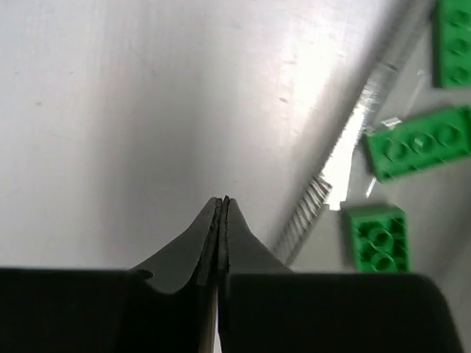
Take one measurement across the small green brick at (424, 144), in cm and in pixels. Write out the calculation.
Physical span ≈ 3.2 cm
Endpoints: (416, 118), (431, 167)
Span in pixels = √((431 − 416)² + (167 − 118)²) = 51 px
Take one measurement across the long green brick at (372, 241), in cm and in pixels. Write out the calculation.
Physical span ≈ 3.3 cm
Endpoints: (352, 243), (407, 238)
Span in pixels = √((407 − 352)² + (243 − 238)²) = 55 px
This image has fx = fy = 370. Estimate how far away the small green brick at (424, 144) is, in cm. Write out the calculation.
Depth = focal length × physical span / span in pixels = 370 × 3.2 / 51 = 23.2 cm
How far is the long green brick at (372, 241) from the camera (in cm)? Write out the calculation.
Depth = focal length × physical span / span in pixels = 370 × 3.3 / 55 = 22.2 cm
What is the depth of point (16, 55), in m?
0.24
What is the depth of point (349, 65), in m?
0.23
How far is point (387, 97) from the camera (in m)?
0.24
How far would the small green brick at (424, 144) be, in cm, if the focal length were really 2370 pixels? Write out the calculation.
Depth = focal length × physical span / span in pixels = 2370 × 3.2 / 51 = 148.7 cm
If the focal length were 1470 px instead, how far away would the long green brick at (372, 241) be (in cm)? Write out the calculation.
Depth = focal length × physical span / span in pixels = 1470 × 3.3 / 55 = 88.2 cm
